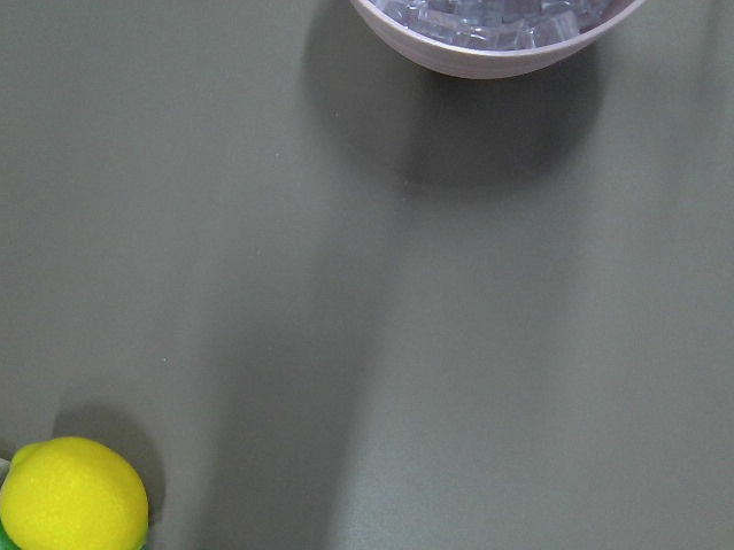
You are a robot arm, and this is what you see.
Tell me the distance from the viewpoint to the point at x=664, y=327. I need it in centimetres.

35.0

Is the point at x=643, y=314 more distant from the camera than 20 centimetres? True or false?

true

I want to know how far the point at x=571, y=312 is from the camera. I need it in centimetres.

35.3

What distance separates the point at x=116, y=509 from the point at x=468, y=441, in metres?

0.220

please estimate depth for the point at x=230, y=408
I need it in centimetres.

35.9

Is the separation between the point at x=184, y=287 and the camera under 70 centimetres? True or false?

true

